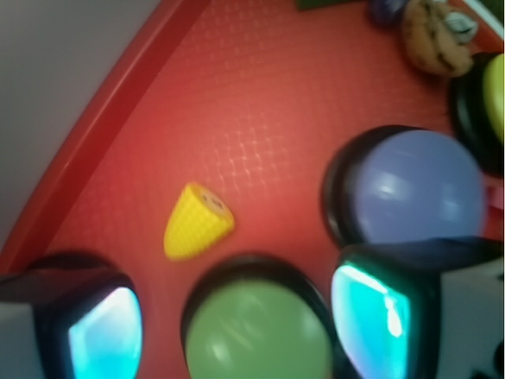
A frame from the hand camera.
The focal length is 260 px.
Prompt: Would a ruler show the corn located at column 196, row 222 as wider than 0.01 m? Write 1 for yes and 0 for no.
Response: 1

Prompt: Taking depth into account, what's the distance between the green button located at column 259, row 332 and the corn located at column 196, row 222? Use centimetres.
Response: 6.3

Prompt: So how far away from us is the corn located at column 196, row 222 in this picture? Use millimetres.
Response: 137

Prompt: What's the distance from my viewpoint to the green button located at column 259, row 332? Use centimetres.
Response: 12.5

